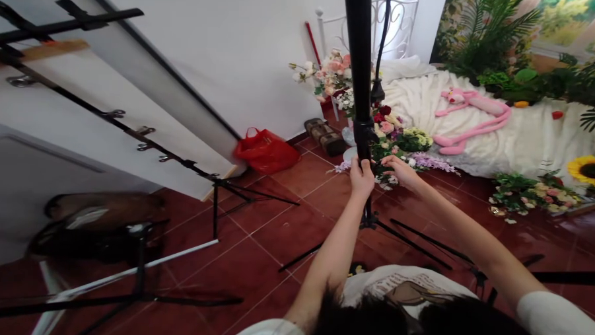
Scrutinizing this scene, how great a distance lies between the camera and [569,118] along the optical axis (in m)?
1.158

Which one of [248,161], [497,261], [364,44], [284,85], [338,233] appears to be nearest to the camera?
[364,44]

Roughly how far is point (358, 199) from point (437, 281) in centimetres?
26.9

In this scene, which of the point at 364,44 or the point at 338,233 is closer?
the point at 364,44

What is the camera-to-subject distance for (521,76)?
50.63 inches

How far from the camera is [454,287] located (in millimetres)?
367

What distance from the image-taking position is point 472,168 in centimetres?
142.4

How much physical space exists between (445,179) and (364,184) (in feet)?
5.681

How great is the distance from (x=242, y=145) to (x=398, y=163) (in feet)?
5.692

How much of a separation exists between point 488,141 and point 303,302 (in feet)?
5.860

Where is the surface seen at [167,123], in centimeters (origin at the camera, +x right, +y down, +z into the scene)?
(-52.7, -26.4, 120.0)

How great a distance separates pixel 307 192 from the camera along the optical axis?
1857 mm

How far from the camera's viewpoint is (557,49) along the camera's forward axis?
3.717ft

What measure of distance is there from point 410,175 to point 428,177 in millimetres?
1808

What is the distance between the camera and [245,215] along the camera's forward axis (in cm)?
195.9

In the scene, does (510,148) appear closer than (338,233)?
No

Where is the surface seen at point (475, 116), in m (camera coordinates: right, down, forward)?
(1.525, -0.613, 1.457)

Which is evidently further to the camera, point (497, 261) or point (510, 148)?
point (510, 148)

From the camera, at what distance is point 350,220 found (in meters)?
0.415

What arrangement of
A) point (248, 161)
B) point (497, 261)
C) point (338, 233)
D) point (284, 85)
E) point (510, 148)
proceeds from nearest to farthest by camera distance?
point (497, 261) → point (338, 233) → point (510, 148) → point (284, 85) → point (248, 161)

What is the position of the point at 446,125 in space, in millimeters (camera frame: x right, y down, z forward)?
(1216, -480, 1478)

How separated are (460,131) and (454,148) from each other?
228mm

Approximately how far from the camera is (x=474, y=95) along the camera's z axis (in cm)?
146.5
